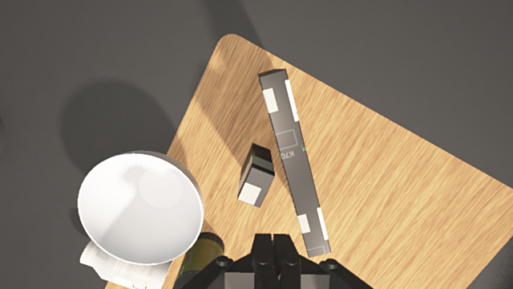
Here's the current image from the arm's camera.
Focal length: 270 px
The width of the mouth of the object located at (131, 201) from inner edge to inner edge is 12.0 cm.
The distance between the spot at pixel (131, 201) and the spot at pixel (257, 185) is 17.3 cm.
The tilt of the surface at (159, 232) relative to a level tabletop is 52 deg.
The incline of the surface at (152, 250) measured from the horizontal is 73 deg.
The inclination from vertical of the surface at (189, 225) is 30 deg.
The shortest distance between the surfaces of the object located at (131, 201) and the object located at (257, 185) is 3.9 cm.
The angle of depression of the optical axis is 75 deg.
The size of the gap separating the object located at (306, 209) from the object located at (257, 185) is 0.9 cm.
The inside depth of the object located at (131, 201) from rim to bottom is 5.8 cm.
